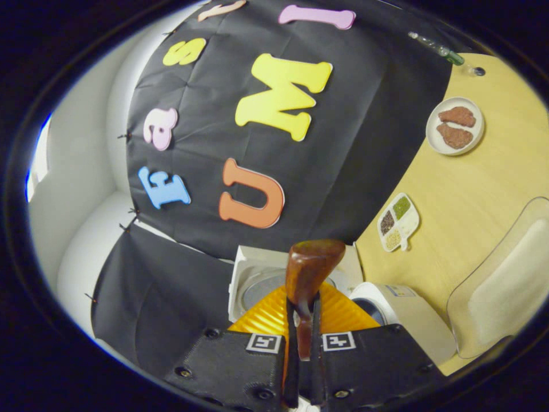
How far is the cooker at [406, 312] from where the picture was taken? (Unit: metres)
I'd say 0.19 m.

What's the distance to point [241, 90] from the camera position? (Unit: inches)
Roughly 23 in from the viewpoint.

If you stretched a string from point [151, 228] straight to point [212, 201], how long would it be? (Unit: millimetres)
Just about 462 mm.

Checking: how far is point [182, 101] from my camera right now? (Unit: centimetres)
Its depth is about 65 cm.

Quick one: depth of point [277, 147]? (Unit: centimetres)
It's about 66 cm away.

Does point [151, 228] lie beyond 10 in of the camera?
Yep.

